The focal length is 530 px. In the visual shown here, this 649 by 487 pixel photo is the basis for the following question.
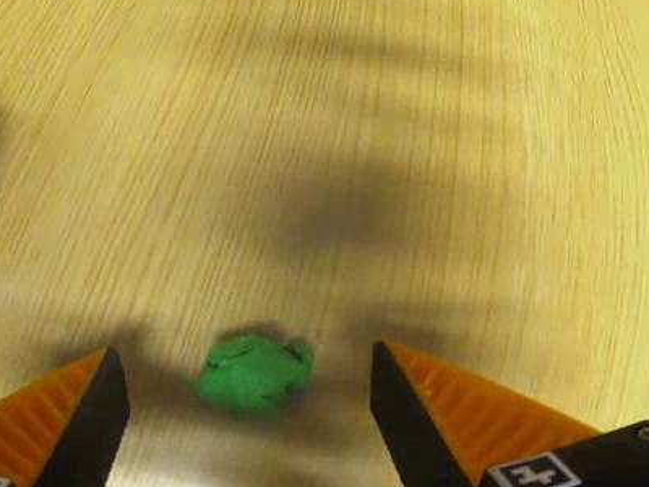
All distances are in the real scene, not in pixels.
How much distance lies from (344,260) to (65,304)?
100 mm

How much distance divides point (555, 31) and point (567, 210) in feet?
0.352

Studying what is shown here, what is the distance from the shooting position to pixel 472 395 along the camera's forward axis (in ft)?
0.419

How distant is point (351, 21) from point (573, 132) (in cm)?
11.7

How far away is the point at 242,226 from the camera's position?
184 millimetres

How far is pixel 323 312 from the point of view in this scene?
0.181m

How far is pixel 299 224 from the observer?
187 millimetres

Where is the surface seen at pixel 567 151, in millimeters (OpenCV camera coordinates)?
(109, -40, 211)

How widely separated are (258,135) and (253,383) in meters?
0.103

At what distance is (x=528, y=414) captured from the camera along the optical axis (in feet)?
0.378

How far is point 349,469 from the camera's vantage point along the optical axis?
0.169m

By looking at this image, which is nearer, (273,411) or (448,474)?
(448,474)

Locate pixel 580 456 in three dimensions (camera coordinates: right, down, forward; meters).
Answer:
(0.052, 0.051, 0.088)

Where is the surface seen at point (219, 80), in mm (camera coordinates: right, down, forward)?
(-41, -74, 196)

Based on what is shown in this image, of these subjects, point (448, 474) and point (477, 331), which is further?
point (477, 331)

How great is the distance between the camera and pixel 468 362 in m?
0.184

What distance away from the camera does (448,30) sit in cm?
21.8

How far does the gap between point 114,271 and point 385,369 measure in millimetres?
98

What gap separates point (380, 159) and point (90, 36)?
0.457 feet

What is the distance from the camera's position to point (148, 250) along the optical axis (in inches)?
6.96
